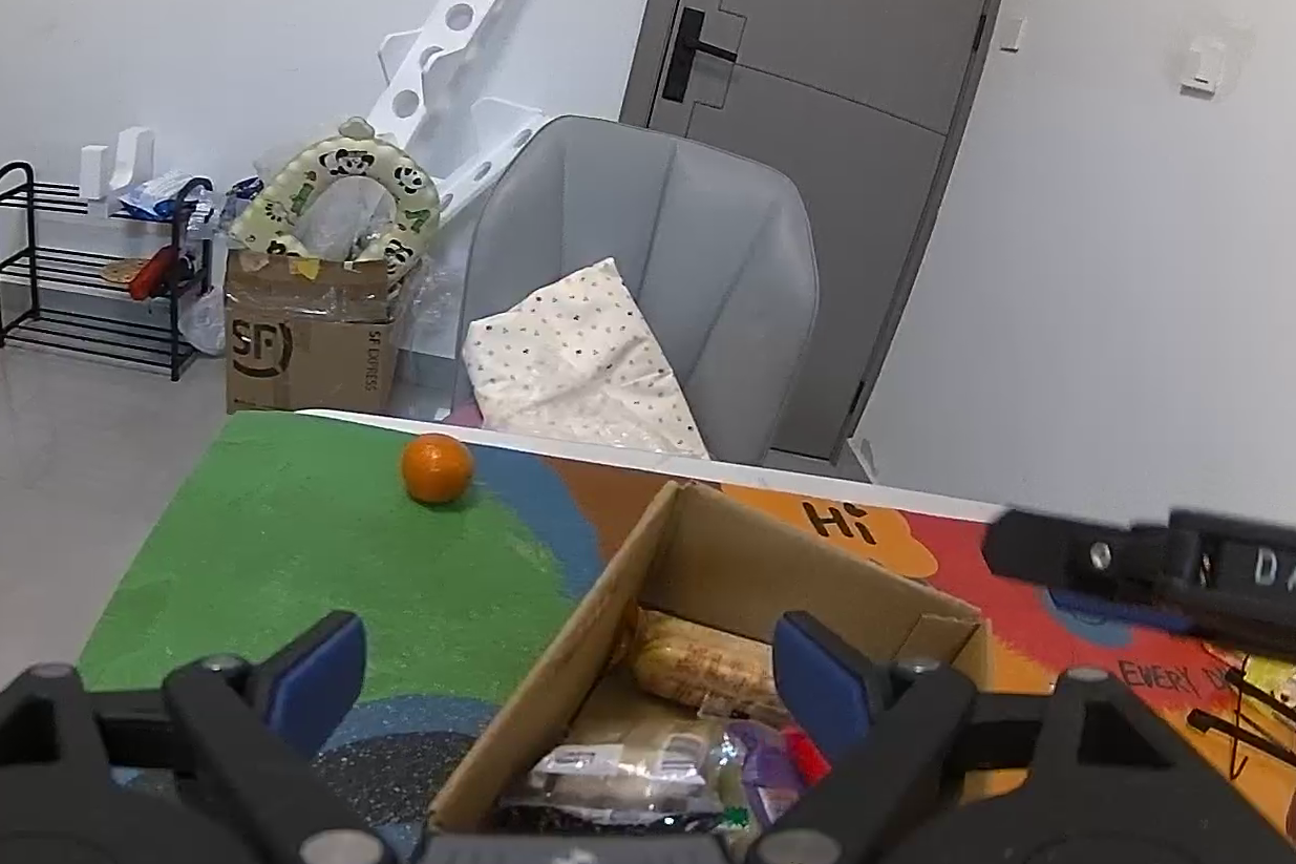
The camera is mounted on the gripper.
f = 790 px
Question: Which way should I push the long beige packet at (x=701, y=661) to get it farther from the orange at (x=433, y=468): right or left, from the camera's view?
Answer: Right

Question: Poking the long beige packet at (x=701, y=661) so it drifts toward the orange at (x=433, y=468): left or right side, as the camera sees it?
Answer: Right

